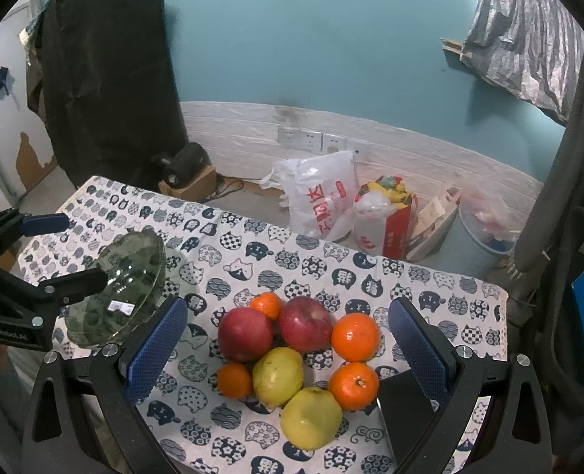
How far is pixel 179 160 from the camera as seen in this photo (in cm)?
93.6

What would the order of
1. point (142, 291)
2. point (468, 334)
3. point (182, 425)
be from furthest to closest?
point (142, 291) > point (468, 334) > point (182, 425)

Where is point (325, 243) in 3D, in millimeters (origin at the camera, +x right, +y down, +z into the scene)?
(56, 11, 409)

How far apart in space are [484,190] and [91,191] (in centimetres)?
118.4

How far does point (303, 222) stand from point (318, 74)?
1.622 ft

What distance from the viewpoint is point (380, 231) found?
2.216 ft

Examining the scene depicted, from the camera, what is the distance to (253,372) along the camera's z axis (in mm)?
263

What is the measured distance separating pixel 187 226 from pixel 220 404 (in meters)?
0.329

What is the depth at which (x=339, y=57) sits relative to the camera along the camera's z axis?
578mm

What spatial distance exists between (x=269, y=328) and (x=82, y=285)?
0.721ft

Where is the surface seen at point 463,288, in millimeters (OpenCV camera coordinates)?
(291, 89, 337)

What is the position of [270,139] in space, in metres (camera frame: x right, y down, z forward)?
(-0.082, -0.376, 0.893)

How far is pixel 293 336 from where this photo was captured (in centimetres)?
27.9

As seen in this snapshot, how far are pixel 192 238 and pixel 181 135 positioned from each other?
831 millimetres

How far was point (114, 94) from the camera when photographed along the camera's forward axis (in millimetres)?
592

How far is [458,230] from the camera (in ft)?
2.026

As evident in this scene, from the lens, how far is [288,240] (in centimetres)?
41.8

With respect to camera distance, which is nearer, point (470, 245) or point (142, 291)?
point (142, 291)

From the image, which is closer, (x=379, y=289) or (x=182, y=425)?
(x=182, y=425)

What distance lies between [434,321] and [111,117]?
3.553ft

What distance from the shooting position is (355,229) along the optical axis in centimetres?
75.3

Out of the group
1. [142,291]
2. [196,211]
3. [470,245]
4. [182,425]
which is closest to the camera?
[182,425]

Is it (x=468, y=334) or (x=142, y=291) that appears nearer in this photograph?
(x=468, y=334)
